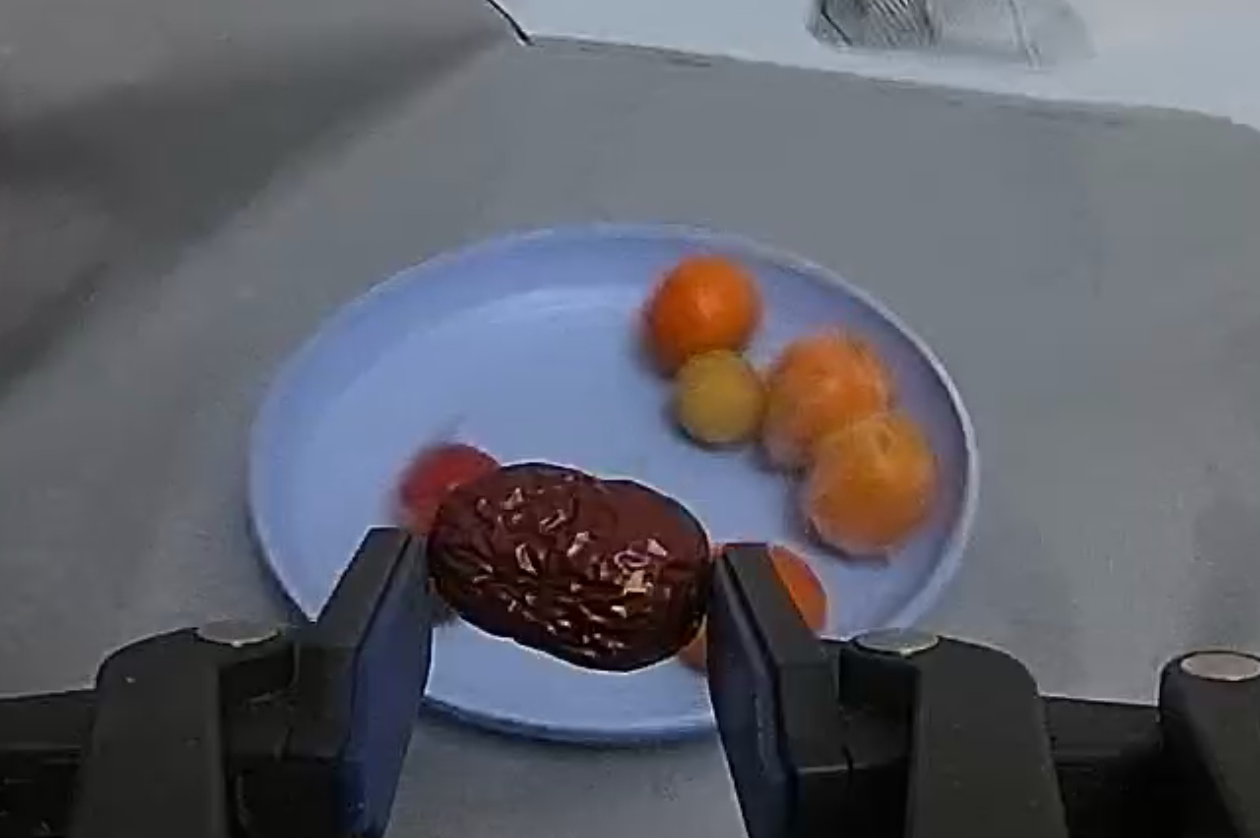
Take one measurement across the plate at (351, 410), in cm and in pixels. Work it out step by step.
Actual size ≈ 20.1 cm
Opposite edges: (256, 413), (971, 437)
Size in pixels = sqrt((971 - 256)^2 + (437 - 413)^2) = 715 px
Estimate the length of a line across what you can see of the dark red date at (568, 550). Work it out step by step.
Actual size ≈ 1.9 cm
Opposite edges: (545, 656), (586, 472)
Size in pixels = sqrt((586 - 545)^2 + (656 - 472)^2) = 189 px
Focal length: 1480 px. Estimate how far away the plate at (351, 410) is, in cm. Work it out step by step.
Depth = focal length * actual size / size in pixels = 1480 * 20.1 / 715 = 41.6 cm
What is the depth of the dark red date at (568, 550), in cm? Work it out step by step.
Depth = focal length * actual size / size in pixels = 1480 * 1.9 / 189 = 14.9 cm
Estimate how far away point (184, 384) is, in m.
0.449
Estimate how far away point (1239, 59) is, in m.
0.582
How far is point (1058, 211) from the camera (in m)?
0.520
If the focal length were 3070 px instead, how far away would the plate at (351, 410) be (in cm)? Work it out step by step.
Depth = focal length * actual size / size in pixels = 3070 * 20.1 / 715 = 86.3 cm
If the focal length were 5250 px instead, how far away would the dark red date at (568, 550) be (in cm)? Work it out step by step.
Depth = focal length * actual size / size in pixels = 5250 * 1.9 / 189 = 52.8 cm
